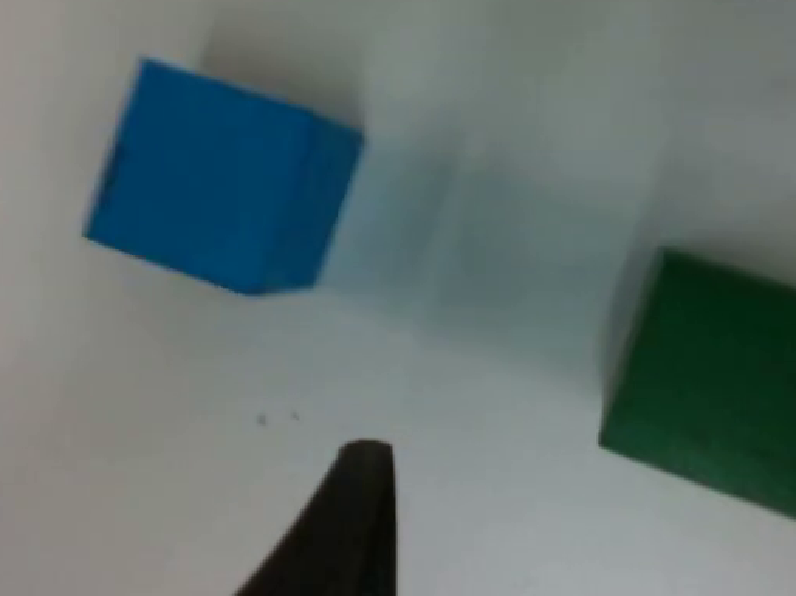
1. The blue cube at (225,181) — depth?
Maybe 23.0 cm.
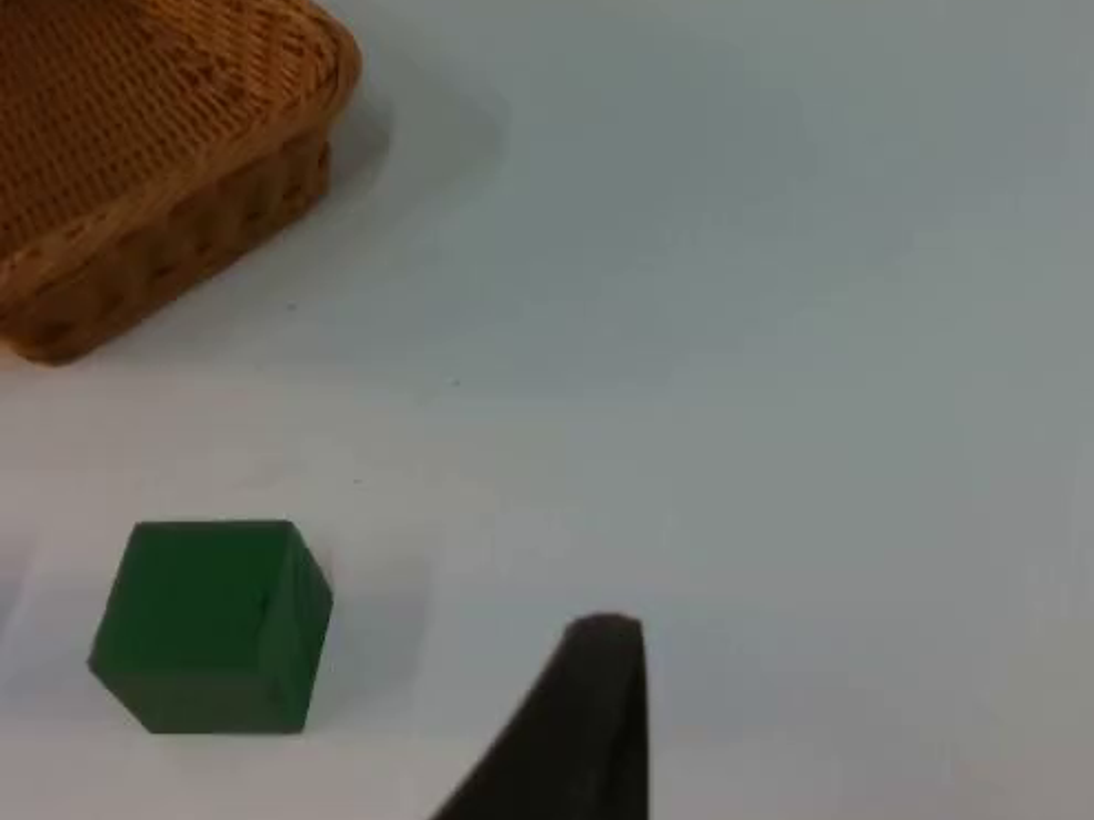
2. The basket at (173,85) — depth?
Maybe 61.6 cm.
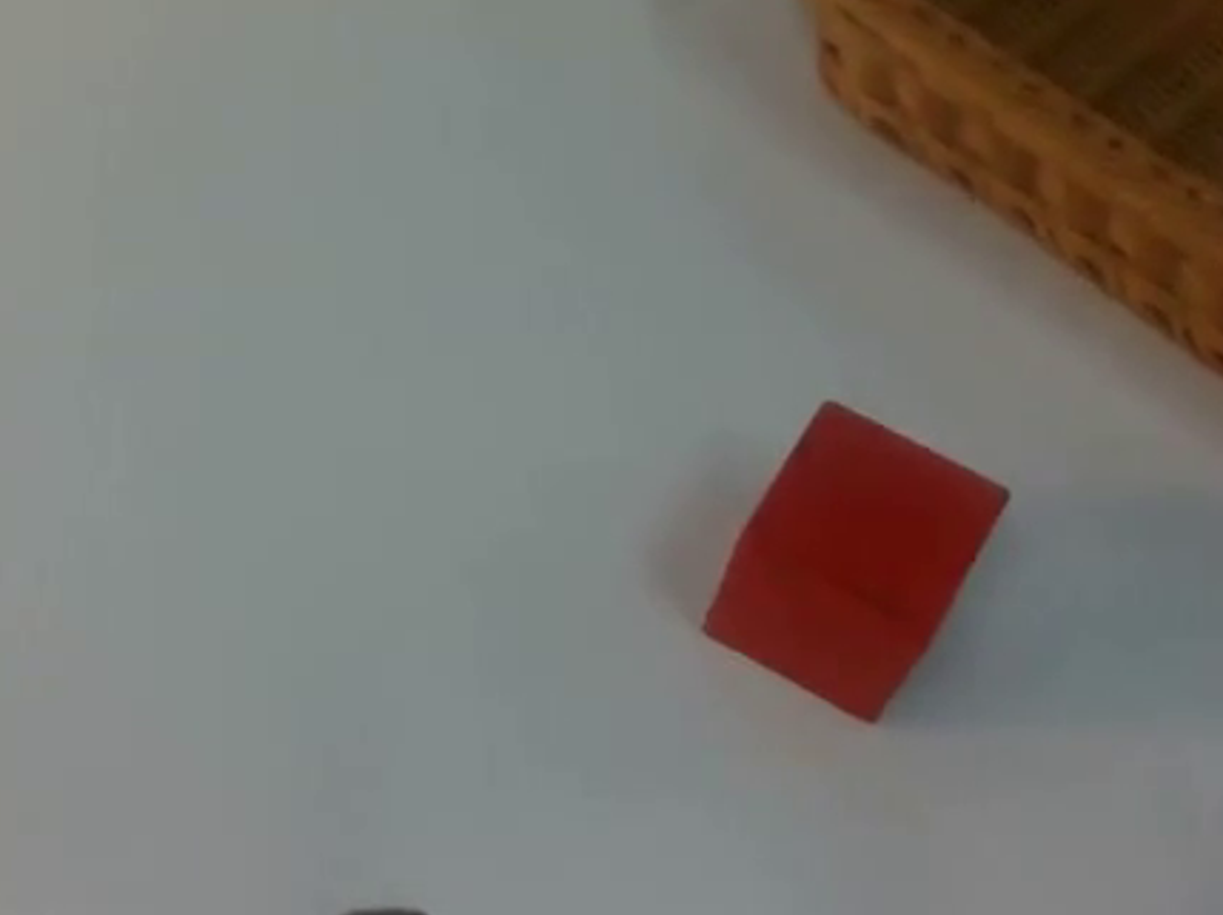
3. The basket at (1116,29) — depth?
Maybe 55.5 cm.
